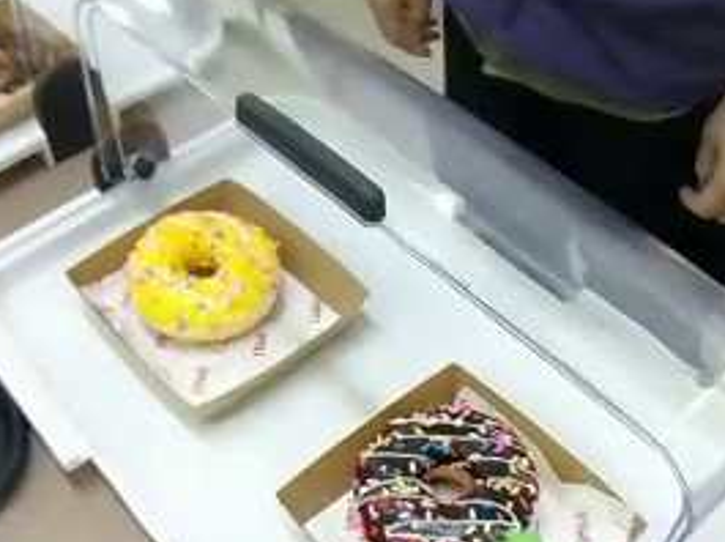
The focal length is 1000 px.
Question: In the camera image, is it false that the chocolate donut at column 444, row 480 isn't on the yellow donut at column 206, row 269's left?
Answer: No

Question: In a top-to-bottom list of what's in the photo, would the yellow donut at column 206, row 269 be placed ahead of the chocolate donut at column 444, row 480?
Answer: Yes

Question: If you stood in front of the camera, facing it, which way, right or left, would you turn your head to look straight at the yellow donut at column 206, row 269?
Answer: Right

Question: Suppose a half-photo thumbnail must exclude the part of the small cardboard tray at column 206, row 379. Which half, left or right, should it show?
Answer: Right

